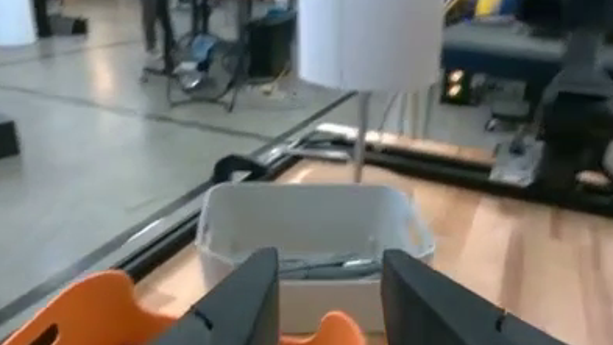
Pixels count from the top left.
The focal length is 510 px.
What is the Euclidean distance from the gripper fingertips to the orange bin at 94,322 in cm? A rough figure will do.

30 cm.

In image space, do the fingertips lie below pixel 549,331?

No.

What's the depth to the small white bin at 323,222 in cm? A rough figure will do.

53 cm.

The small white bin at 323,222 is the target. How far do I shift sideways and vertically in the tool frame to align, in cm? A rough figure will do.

Right 3 cm, down 16 cm.

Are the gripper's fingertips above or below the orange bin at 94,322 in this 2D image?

Above.

